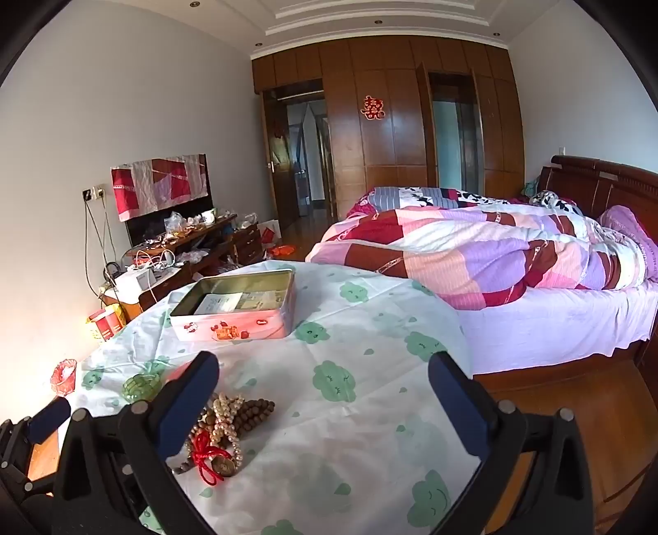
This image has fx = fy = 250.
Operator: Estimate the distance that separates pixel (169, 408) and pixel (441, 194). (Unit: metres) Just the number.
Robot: 2.06
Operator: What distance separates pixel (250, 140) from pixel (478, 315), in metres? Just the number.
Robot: 3.16
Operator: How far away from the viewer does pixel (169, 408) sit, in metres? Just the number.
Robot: 0.07
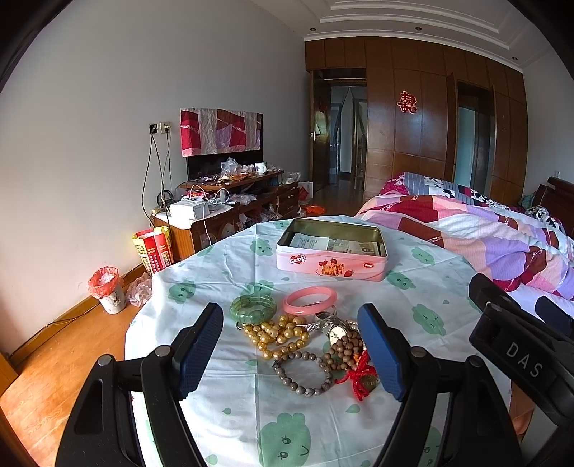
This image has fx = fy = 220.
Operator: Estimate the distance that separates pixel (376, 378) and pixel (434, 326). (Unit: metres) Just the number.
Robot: 0.14
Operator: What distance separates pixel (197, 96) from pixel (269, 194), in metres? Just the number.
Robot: 1.11
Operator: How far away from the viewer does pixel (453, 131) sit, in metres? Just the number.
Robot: 2.03
